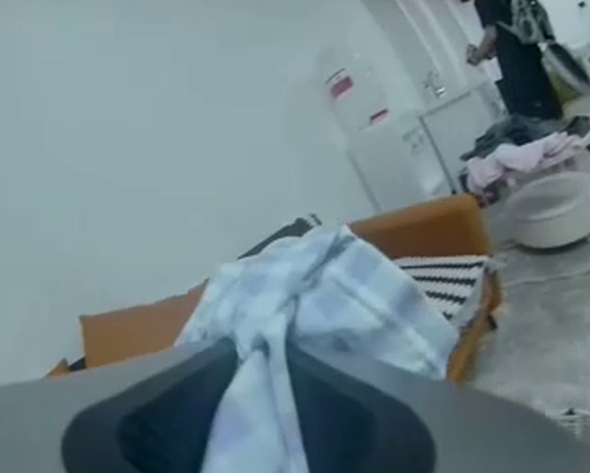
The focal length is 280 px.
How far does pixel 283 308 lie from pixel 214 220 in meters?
0.944

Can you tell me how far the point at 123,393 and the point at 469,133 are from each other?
2.369 m

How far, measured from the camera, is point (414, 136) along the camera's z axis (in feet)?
4.331

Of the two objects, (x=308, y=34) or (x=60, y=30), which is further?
(x=308, y=34)

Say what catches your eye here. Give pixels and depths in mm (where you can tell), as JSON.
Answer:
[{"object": "white tub", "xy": [548, 207]}, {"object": "cloth", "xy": [313, 297], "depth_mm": 115}, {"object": "person", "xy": [509, 53]}]

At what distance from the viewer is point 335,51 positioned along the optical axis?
4.115ft

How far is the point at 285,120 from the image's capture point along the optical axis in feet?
4.115

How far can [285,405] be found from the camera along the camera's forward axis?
0.346 ft

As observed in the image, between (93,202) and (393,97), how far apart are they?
1431 millimetres

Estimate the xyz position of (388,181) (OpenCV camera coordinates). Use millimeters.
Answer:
(477, -271, 1398)

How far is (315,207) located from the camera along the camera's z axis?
1.288 metres

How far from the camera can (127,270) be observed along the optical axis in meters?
0.814

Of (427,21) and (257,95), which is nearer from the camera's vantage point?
(257,95)

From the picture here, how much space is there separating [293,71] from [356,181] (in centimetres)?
67.4

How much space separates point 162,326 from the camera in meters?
0.658

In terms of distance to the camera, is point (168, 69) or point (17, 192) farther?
point (168, 69)

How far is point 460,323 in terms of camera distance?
0.612 metres

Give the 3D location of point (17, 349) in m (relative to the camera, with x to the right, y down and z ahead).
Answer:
(-0.802, 0.370, 0.580)
